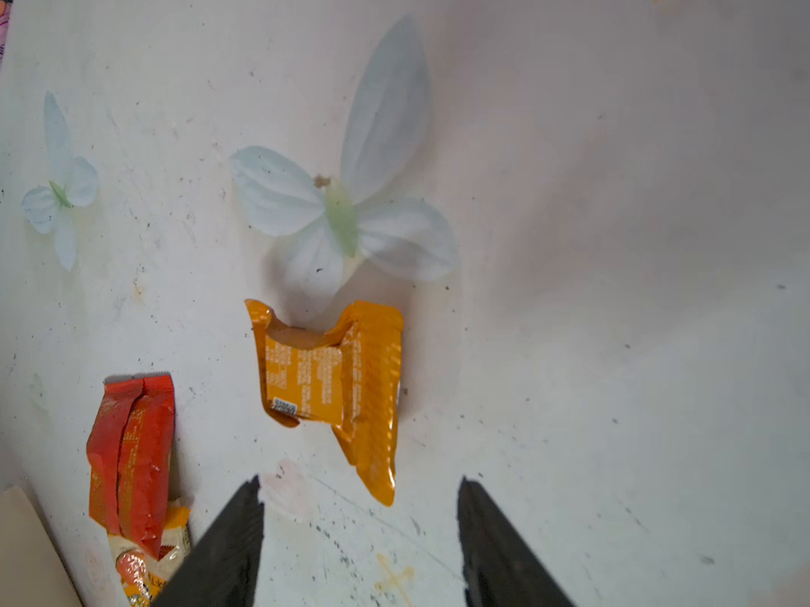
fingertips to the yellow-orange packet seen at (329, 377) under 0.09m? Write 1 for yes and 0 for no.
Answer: 1
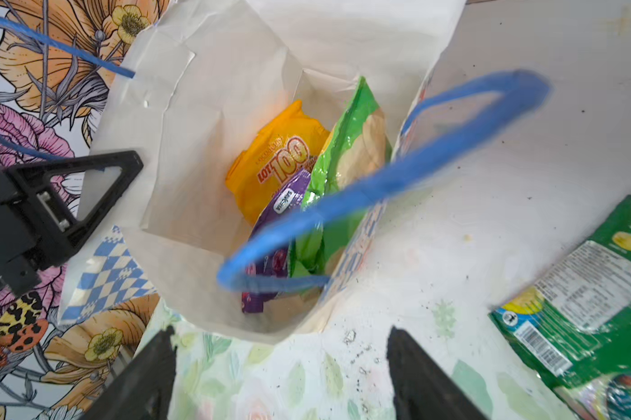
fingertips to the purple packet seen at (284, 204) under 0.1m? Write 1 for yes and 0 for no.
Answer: 0
